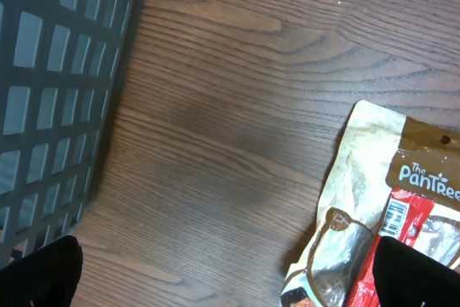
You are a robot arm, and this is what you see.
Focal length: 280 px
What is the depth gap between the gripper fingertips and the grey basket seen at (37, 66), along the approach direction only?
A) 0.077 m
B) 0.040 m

A)

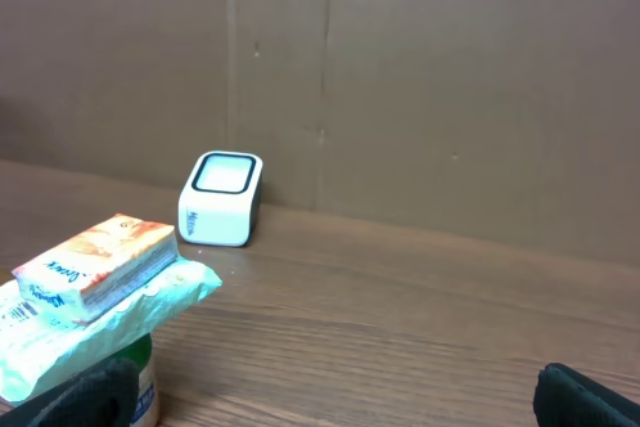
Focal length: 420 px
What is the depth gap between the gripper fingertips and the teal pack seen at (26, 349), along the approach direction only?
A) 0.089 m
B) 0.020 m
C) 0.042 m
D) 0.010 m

A)

